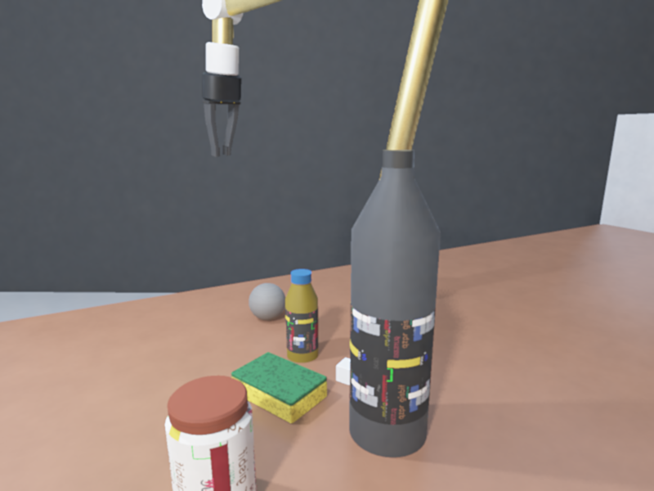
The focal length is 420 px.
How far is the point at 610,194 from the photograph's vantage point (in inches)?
60.47

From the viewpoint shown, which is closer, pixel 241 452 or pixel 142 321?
pixel 241 452

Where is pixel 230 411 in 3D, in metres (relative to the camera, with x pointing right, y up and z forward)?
(-0.077, -0.133, 0.342)

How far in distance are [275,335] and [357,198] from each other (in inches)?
90.43

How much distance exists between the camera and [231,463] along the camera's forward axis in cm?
34.7

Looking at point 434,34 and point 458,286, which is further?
point 458,286

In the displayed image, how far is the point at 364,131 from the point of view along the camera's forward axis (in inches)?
111.12

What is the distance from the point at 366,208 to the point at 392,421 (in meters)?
0.218

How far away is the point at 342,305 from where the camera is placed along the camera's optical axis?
83.2 cm

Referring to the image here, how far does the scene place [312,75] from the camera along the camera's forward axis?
2741 mm

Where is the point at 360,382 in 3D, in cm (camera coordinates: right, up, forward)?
(3.5, -14.1, 43.7)

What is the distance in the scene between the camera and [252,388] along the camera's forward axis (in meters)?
0.525

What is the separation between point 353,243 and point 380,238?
38 millimetres

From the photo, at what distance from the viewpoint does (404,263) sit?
38.8 centimetres

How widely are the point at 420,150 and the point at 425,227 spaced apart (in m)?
2.587

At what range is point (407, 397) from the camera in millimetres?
425

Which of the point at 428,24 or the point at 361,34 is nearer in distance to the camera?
the point at 428,24
